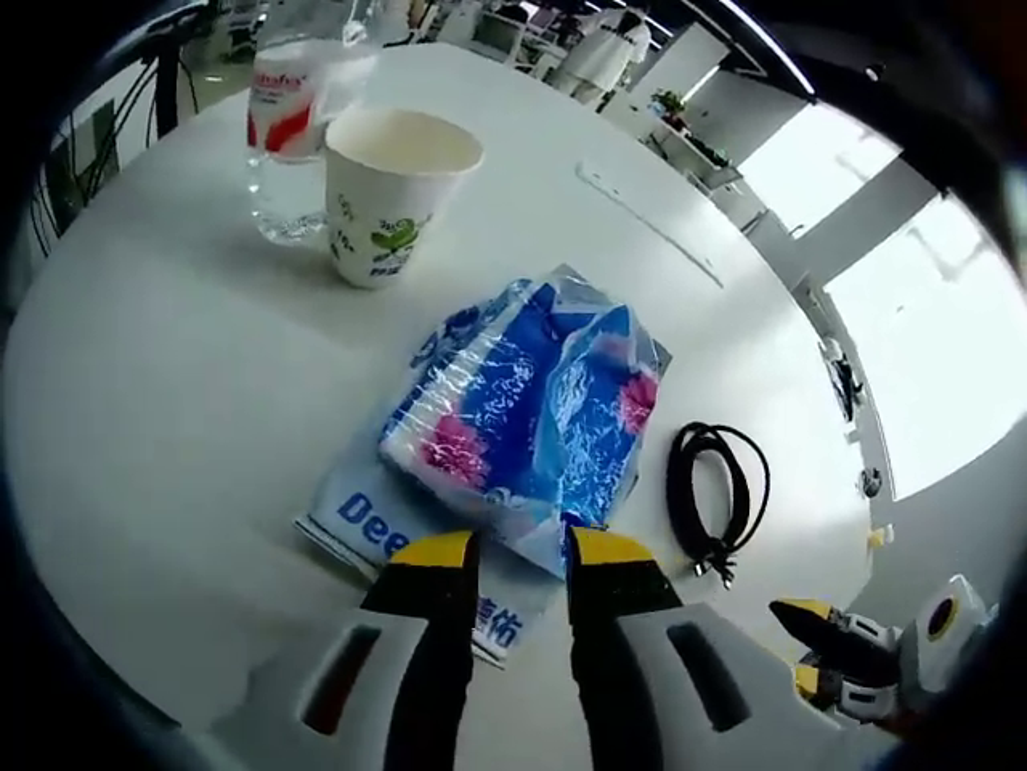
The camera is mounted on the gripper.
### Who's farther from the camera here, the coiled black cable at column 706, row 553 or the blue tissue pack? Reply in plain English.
Looks like the coiled black cable.

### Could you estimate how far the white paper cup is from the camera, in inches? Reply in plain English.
Around 3.9 inches.

